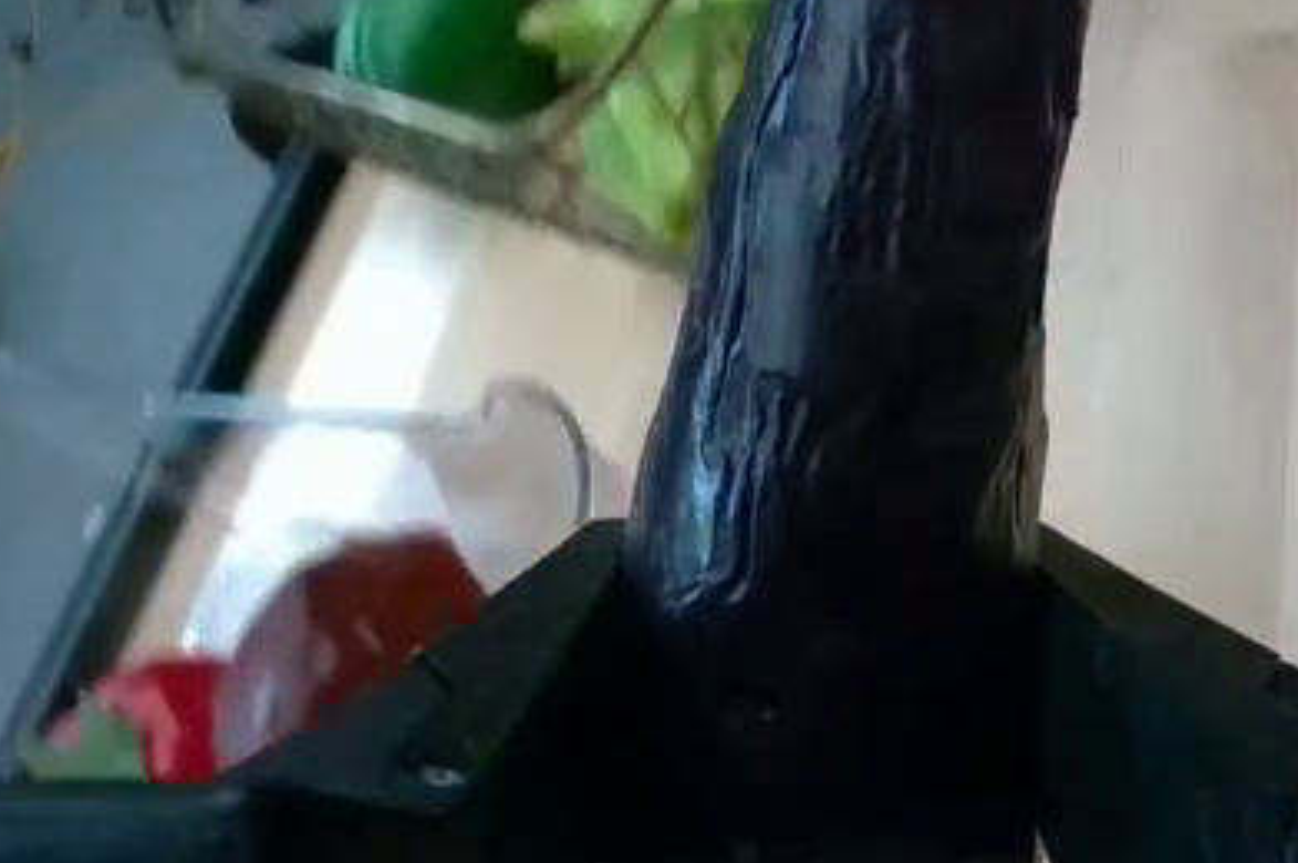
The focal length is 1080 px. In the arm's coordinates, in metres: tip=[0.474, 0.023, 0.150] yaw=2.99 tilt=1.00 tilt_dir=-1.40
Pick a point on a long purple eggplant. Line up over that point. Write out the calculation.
Long purple eggplant: pixel (868, 273)
Spot straight below the gripper: (826, 569)
Gap right in the image ~ 0.018 m
Gap up in the image ~ 0.007 m
Image right, in the arm's axes = (cos(yaw), sin(yaw)) = (cos(2.99), sin(2.99)) = (-0.989, 0.151)
Image up, in the arm's axes = (-sin(yaw), cos(yaw)) = (-0.151, -0.989)
Move = gap right * image right + gap up * image up = 0.018 * (-0.989, 0.151) + 0.007 * (-0.151, -0.989) = (-0.019, -0.004) m
Goal = tip + move = (0.474, 0.023) + (-0.019, -0.004) = (0.455, 0.019) m
Distance to move = sqrt((-0.019)**2 + (-0.004)**2) = 0.019 m
Already lined up (within 0.02 m)? 0.019 < 0.02, so yes
